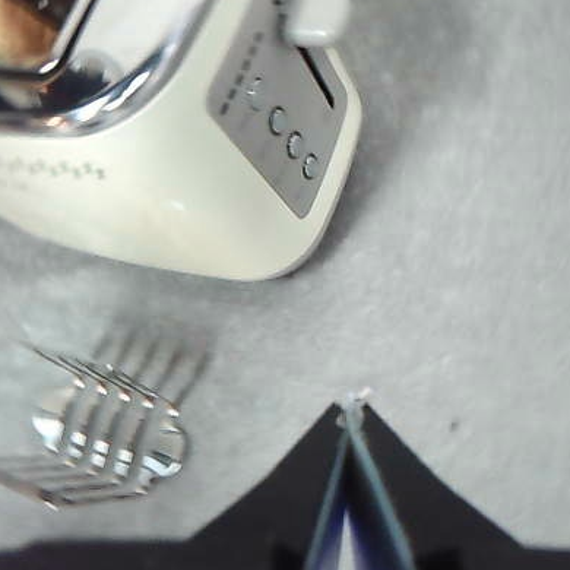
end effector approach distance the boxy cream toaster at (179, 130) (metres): 0.157
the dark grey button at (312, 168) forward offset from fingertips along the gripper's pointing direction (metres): 0.241
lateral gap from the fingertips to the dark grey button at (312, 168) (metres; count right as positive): -0.024
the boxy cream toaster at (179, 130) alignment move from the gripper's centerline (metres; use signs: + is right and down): (-0.072, -0.036)
